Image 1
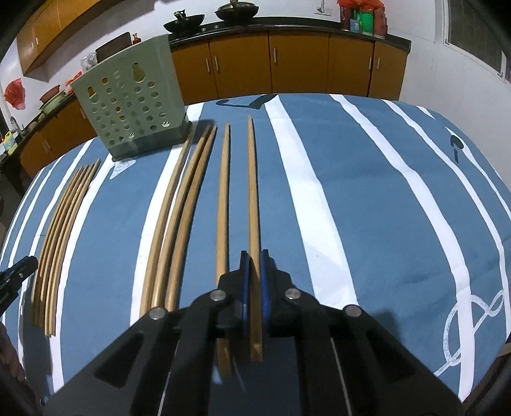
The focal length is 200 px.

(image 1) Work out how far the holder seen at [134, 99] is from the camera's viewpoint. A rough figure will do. 17 cm
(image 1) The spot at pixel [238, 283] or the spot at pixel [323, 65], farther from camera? the spot at pixel [323, 65]
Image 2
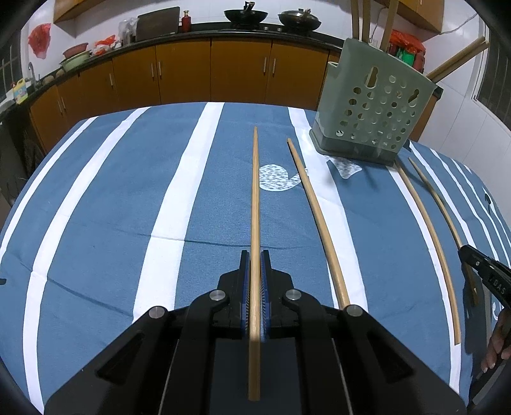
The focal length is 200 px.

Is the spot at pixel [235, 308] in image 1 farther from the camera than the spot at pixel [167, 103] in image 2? no
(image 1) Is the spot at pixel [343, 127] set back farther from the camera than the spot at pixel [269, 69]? no
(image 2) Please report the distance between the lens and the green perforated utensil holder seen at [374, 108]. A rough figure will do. 17 cm
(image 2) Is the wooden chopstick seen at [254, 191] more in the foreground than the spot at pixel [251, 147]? yes
